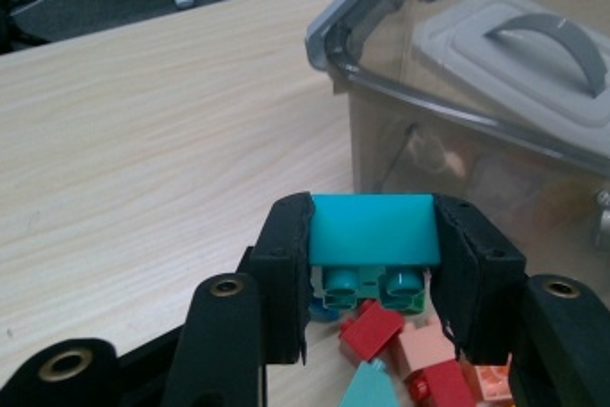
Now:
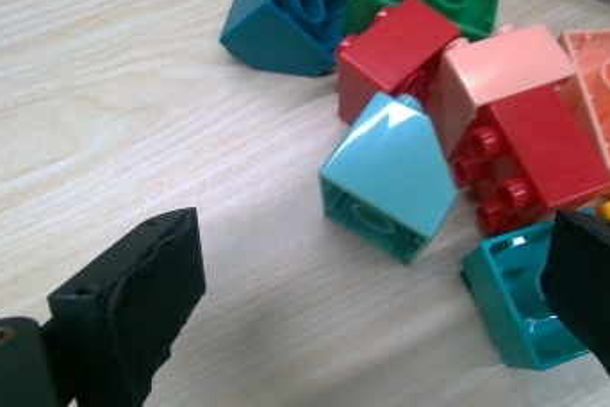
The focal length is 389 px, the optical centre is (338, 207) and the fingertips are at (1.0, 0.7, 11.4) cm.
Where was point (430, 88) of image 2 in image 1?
[392, 348]
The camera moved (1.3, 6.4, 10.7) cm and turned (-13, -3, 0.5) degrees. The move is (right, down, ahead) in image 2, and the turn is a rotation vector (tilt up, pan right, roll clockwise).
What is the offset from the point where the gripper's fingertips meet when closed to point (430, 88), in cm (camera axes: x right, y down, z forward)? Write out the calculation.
In image 1: (392, 348)
Lens distortion: small
Corrected for the turn = (392, 348) rotated by (13, 3, -0.5) degrees = (410, 254)
Parallax in y = 254 − 88 = 166 px
Pixels from centre = 254 − 207 = 47 px
Depth = (focal length × move down − pixels from centre × move ahead) ÷ parallax = (389 × 6.4 − 47 × 10.7) ÷ 166 = (2489.6 − 502.9) ÷ 166 = 1986.7 ÷ 166 = 12.0 cm
Right of the camera = (x − centre x) × depth ÷ focal length = (430 − 338) × 12.0 ÷ 389 = 2.8 cm
Down from the camera = (y − centre y) × depth ÷ focal length = (88 − 207) × 12.0 ÷ 389 = -3.7 cm
Offset = (right, down, depth) − fingertips = (2.8, -3.7, 12.0) − (1.0, 0.7, 11.4) = (1.8, -4.4, 0.6) cm
Between the fingers? no
